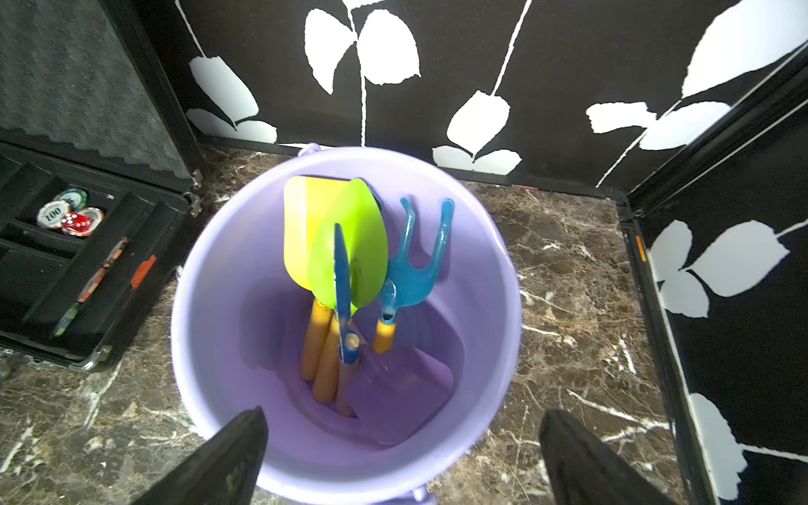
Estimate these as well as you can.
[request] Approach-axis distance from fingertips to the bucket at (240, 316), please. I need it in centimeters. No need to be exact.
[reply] around 10 centimeters
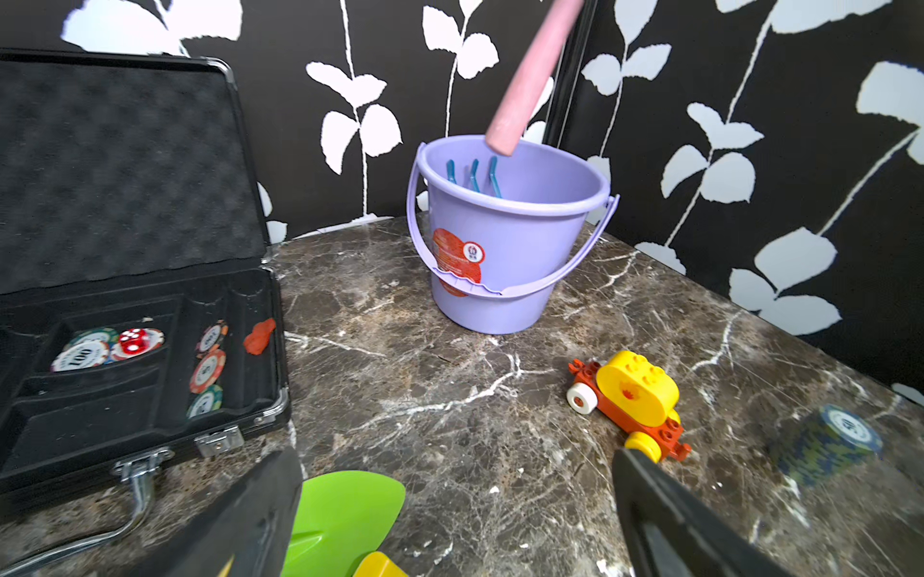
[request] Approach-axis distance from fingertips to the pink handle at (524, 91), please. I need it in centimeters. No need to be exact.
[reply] around 20 centimeters
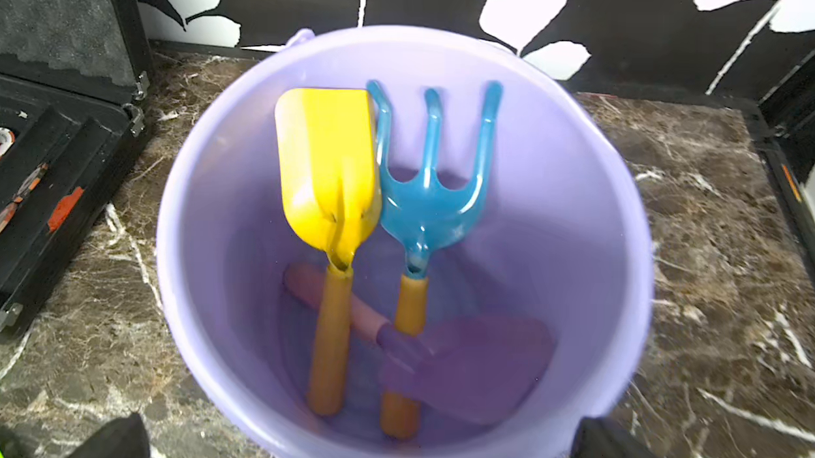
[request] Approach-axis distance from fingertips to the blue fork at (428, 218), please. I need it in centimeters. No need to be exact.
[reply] around 17 centimeters
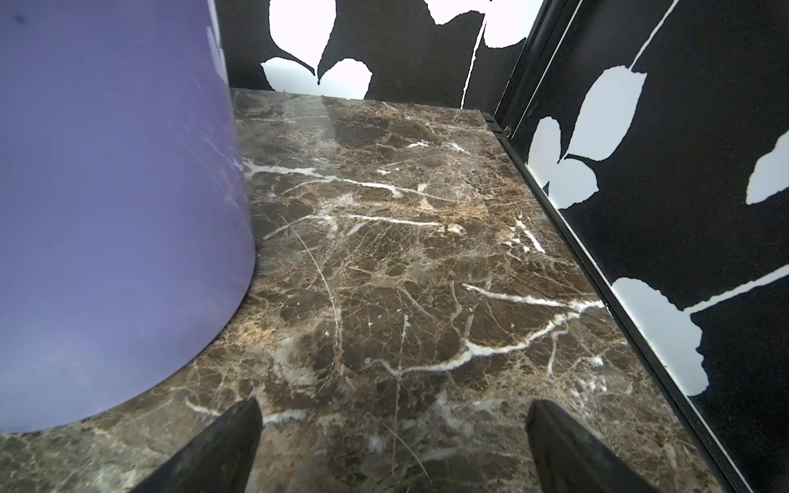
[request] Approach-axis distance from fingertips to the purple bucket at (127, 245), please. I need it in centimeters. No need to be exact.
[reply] around 2 centimeters
